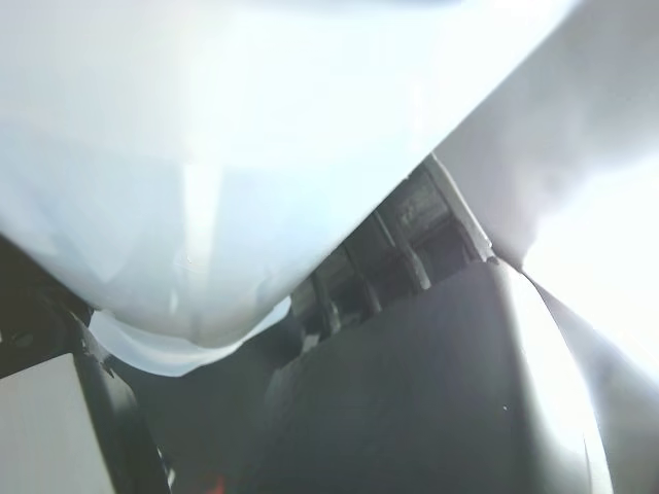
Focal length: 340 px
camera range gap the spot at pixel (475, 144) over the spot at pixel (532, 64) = 9 cm
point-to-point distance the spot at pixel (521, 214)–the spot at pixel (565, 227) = 6 cm
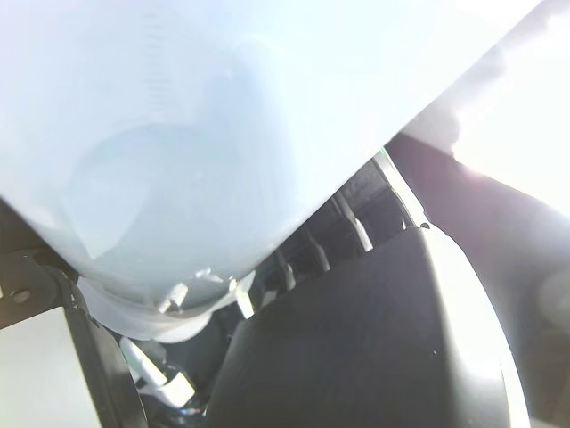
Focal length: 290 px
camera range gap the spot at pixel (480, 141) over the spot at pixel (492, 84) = 6 cm
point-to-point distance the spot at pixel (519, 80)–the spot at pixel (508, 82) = 1 cm
